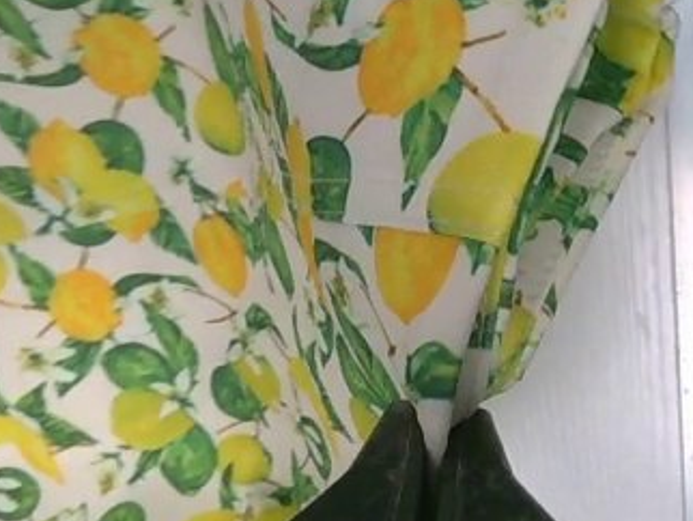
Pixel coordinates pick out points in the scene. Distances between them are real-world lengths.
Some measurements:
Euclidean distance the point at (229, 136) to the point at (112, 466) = 11.5 cm
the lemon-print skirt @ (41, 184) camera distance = 26.4 cm
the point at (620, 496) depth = 27.4 cm
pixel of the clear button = not in the image
